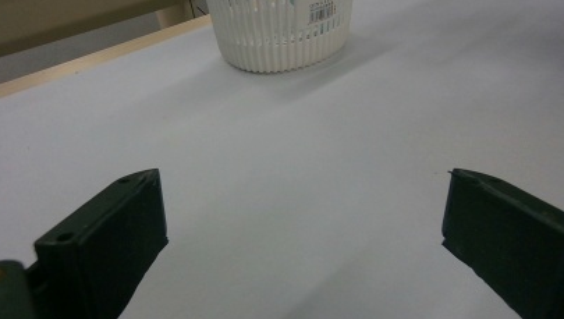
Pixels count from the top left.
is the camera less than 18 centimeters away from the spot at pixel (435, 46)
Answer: nope
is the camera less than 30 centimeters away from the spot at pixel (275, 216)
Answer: yep
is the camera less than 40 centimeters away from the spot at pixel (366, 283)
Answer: yep
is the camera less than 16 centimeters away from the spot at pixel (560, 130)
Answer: nope
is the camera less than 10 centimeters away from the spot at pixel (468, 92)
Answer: nope
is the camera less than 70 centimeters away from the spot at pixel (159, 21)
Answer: nope
